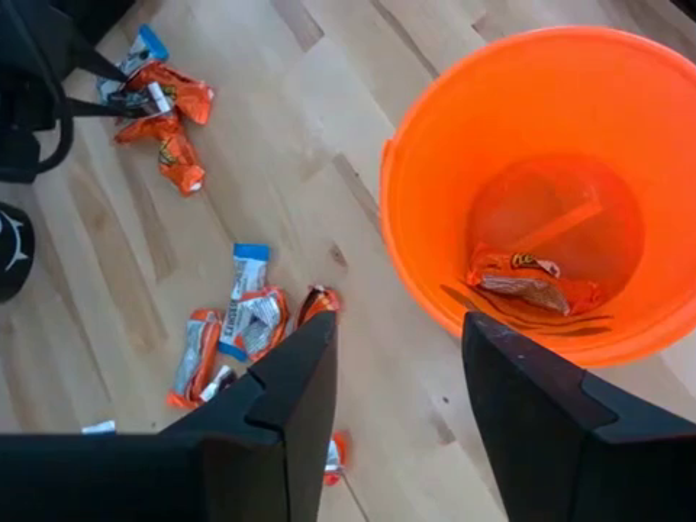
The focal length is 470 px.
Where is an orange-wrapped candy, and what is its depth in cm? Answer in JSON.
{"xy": [509, 274], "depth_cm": 28.4}
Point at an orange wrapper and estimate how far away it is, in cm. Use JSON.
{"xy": [161, 128], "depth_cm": 42.5}
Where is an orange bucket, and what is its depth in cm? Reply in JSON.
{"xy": [567, 154], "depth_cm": 29.3}
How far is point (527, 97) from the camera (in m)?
0.24
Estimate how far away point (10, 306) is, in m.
0.50
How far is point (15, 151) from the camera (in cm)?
34.2
